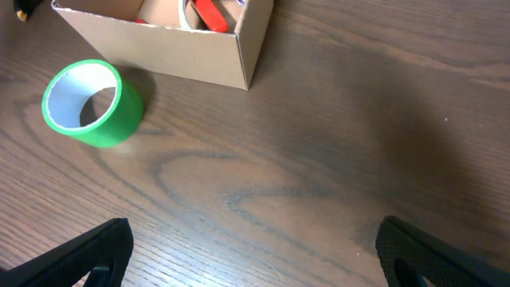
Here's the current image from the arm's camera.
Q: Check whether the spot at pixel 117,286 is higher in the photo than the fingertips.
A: no
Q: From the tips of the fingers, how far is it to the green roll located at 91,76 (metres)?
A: 0.303
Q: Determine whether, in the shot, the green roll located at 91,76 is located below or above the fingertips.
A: above
